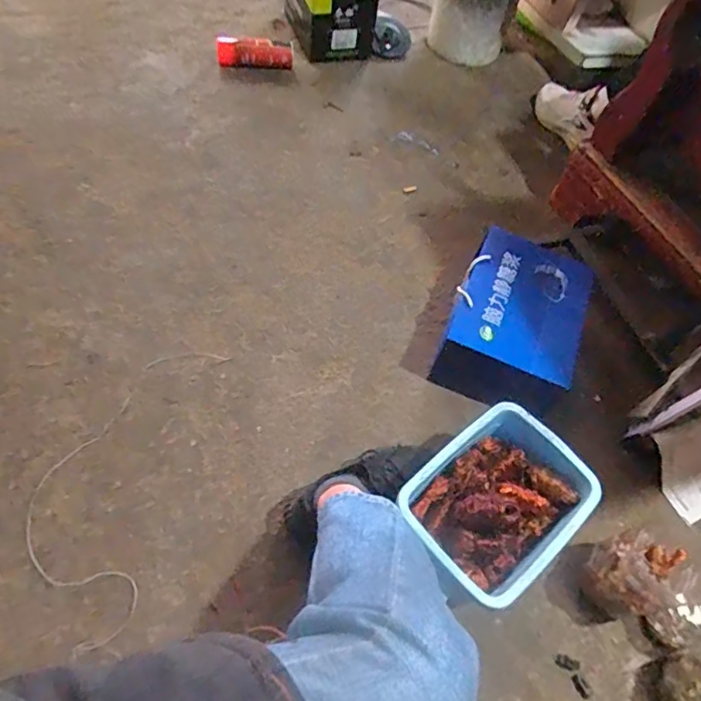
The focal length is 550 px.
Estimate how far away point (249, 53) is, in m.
1.549
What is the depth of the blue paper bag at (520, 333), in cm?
107.7
